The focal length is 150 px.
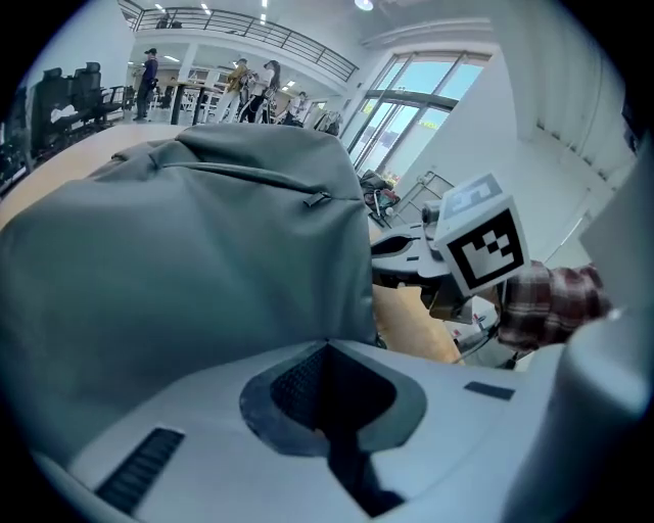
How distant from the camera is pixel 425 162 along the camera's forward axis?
1.905 meters

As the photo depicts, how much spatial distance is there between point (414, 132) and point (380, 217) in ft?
6.789

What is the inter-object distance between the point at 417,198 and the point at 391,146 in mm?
1602

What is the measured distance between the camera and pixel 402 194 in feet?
7.178

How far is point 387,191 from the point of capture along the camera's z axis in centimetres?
219.6

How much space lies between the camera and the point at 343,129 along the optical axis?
3697mm

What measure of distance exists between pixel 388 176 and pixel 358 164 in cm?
106.2

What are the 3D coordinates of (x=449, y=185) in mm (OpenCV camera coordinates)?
(1694, -1068, 1642)

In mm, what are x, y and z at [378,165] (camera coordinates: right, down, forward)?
(1141, -2087, 2884)

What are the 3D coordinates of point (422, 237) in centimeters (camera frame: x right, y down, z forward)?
(11.4, -3.0, 16.2)

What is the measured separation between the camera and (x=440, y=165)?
1722 mm

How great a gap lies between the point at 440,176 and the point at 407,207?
69.2 centimetres

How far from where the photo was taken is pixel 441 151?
1693 millimetres

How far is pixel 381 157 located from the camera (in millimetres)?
2866

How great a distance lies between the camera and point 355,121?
337.6 centimetres

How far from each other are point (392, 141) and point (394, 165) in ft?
2.260

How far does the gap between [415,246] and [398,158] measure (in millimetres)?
3420

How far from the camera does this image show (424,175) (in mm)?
1918
